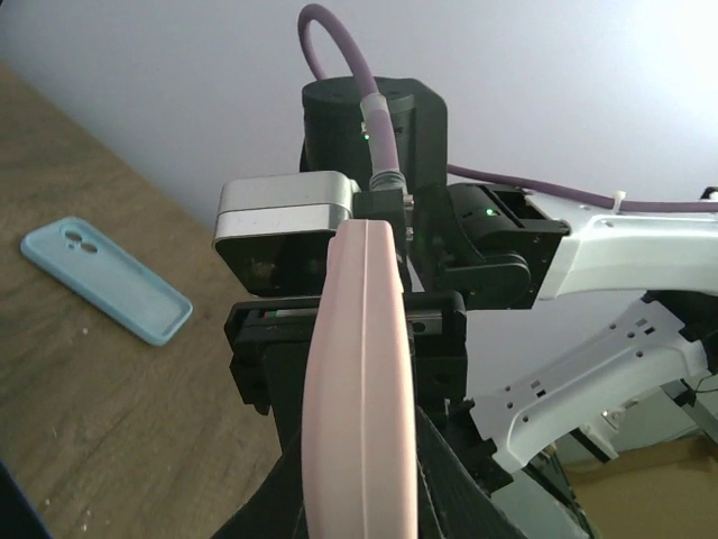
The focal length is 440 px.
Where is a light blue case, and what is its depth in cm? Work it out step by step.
Location: (68, 247)
Edges: (40, 228), (179, 327)
Apparent size = √((179 - 40)² + (327 - 228)²) = 171 px
Physical size ≈ 15.5 cm
Distance from the camera = focal length × physical size / apparent size = 440 × 15.5 / 171 = 39.9 cm
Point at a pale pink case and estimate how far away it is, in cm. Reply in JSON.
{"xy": [357, 412], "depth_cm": 6.7}
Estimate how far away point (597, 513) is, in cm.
298.9
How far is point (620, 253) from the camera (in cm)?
27.7
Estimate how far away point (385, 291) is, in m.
0.086
